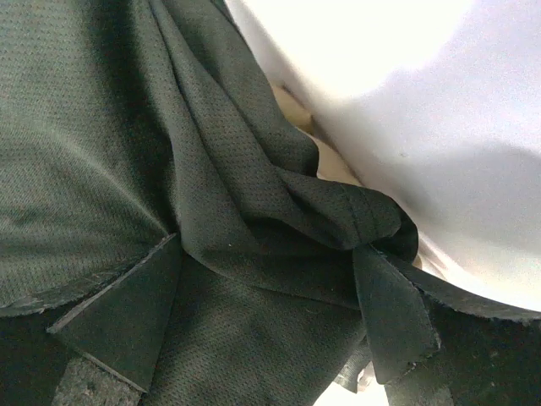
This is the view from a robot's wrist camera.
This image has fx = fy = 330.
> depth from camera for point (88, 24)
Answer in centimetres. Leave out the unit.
10.4
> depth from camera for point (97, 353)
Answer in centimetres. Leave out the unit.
8.1
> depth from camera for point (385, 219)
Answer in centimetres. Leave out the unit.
12.0
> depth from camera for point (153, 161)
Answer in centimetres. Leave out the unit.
12.1
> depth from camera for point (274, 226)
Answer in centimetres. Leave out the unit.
12.2
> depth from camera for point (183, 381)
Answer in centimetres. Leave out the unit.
11.4
